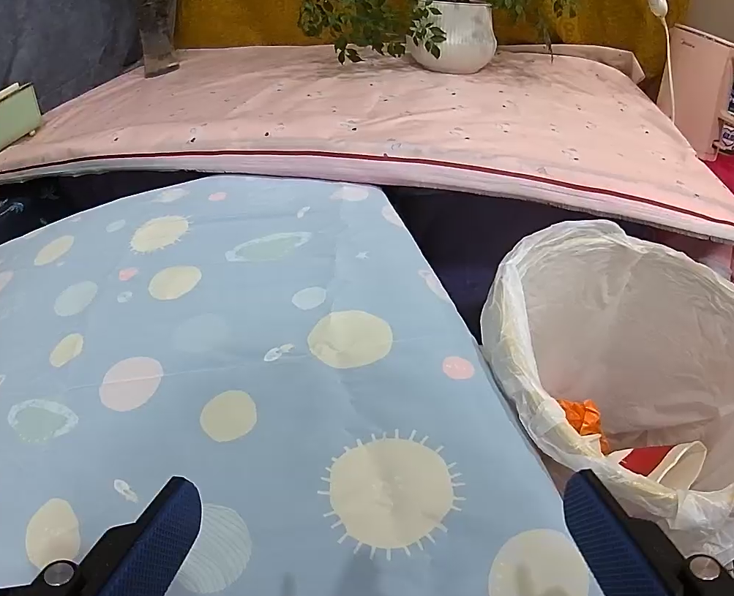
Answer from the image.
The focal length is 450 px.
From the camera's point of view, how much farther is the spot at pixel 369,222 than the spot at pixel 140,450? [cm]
It's 16.7 cm deeper.

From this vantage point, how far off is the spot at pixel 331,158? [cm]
Maybe 44.9 cm.

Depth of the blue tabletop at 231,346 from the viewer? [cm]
Roughly 28.5 cm.

